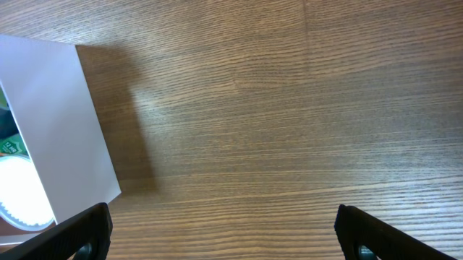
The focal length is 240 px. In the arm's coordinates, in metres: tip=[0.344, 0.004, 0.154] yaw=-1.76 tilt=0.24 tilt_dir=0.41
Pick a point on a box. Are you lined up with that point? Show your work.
Box: pixel (42, 79)
Where the gripper would land: (251, 126)
Offset right in the picture ≈ -0.195 m
Offset up in the picture ≈ 0.051 m
Picture right, in the arm's axes = (cos(yaw), sin(yaw)) = (cos(-1.76), sin(-1.76)) = (-0.188, -0.982)
Picture up, in the arm's axes = (-sin(yaw), cos(yaw)) = (0.982, -0.188)
Move = offset right × picture right + offset up × picture up = -0.195 × (-0.188, -0.982) + 0.051 × (0.982, -0.188) = (0.087, 0.182) m
Target = tip + move = (0.344, 0.004) + (0.087, 0.182) = (0.431, 0.186) m
Distance to move = √(0.087² + 0.182²) = 0.202 m
Lined up (within 0.02 m)? 0.202 ≥ 0.02, so no
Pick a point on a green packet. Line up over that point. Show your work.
Green packet: pixel (11, 144)
Where the gripper would land: (251, 126)
Offset right in the picture ≈ -0.217 m
Offset up in the picture ≈ -0.008 m
Picture right, in the arm's axes = (cos(yaw), sin(yaw)) = (cos(-1.76), sin(-1.76)) = (-0.188, -0.982)
Picture up, in the arm's axes = (-sin(yaw), cos(yaw)) = (0.982, -0.188)
Move = offset right × picture right + offset up × picture up = -0.217 × (-0.188, -0.982) + (-0.008) × (0.982, -0.188) = (0.033, 0.215) m
Target = tip + move = (0.344, 0.004) + (0.033, 0.215) = (0.377, 0.219) m
Distance to move = √(0.033² + 0.215²) = 0.218 m
Already lined up (within 0.02 m)? 0.218 ≥ 0.02, so no
